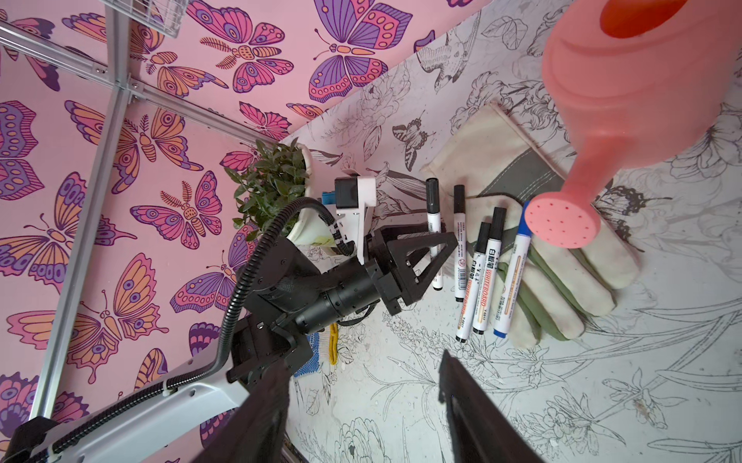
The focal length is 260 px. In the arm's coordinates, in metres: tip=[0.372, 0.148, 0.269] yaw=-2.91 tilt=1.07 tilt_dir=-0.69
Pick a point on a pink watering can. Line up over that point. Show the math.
Pink watering can: pixel (627, 101)
Where the gripper would land: (548, 334)
Gap right in the picture ≈ 0.093 m
Gap up in the picture ≈ 0.135 m
Picture right, in the arm's axes = (cos(yaw), sin(yaw)) = (cos(-2.91), sin(-2.91)) = (-0.973, -0.230)
Picture up, in the arm's axes = (-sin(yaw), cos(yaw)) = (0.230, -0.973)
Move = gap right × picture right + gap up × picture up = 0.093 × (-0.973, -0.230) + 0.135 × (0.230, -0.973) = (-0.059, -0.153) m
New position = tip + move = (0.372, 0.148) + (-0.059, -0.153) = (0.313, -0.005) m
Distance to move = √((-0.059)² + (-0.153)²) = 0.164 m
Already lined up (within 0.02 m)? 0.164 ≥ 0.02, so no
